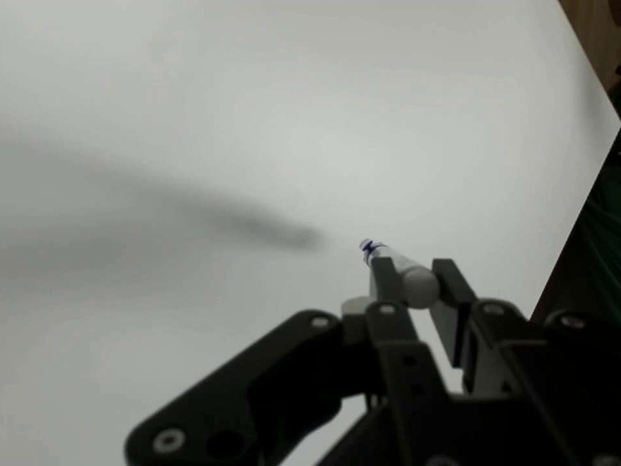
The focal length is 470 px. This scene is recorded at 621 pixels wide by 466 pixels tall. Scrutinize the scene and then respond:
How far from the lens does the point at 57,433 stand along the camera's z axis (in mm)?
243

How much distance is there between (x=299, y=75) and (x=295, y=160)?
0.156ft

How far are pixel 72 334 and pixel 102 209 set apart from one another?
6.3 centimetres

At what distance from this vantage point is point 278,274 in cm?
30.2

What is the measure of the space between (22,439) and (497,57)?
396mm

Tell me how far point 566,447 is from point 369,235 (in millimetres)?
276

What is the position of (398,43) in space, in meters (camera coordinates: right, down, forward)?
(0.056, -0.119, 0.298)

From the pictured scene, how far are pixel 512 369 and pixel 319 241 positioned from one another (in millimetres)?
226

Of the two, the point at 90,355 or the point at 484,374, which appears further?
the point at 90,355

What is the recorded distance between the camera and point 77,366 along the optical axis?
238mm

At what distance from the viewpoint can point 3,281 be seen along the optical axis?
204 millimetres

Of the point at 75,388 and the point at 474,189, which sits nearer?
the point at 75,388

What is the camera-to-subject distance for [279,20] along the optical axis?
0.241 m

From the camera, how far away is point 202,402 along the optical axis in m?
0.093

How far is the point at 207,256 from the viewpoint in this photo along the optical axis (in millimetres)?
264

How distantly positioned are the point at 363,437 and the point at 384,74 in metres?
0.256

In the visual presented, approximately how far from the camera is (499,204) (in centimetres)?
45.7

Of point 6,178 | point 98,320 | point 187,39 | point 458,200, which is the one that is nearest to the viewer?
point 6,178

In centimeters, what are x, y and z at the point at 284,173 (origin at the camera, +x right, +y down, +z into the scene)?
(-1.5, -3.5, 27.7)

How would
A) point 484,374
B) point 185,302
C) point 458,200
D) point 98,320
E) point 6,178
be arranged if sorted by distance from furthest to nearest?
point 458,200 > point 185,302 > point 98,320 > point 6,178 > point 484,374

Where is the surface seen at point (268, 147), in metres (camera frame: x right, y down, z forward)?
(-0.023, -0.047, 0.264)

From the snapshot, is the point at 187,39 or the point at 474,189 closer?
the point at 187,39

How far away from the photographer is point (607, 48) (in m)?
2.234
